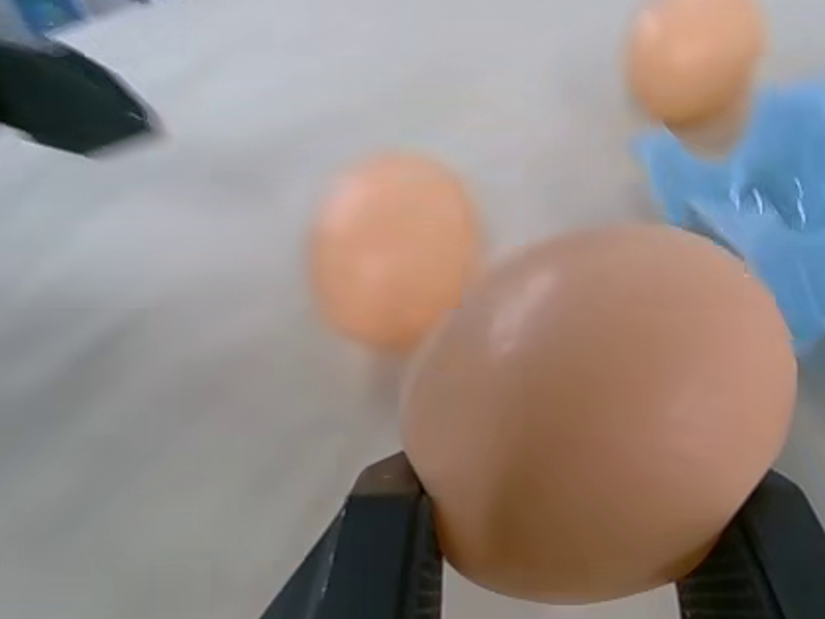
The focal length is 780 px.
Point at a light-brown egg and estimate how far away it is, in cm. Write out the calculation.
Pixel: (395, 236)
Endpoints: (349, 337), (437, 161)
Apparent size = sqrt((437 - 349)**2 + (337 - 161)**2) = 197 px
Actual size ~ 4.8 cm
Depth = focal length * actual size / apparent size = 780 * 4.8 / 197 = 19.0 cm
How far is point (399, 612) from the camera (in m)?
0.063
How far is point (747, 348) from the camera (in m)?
0.073
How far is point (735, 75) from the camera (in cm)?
24.2
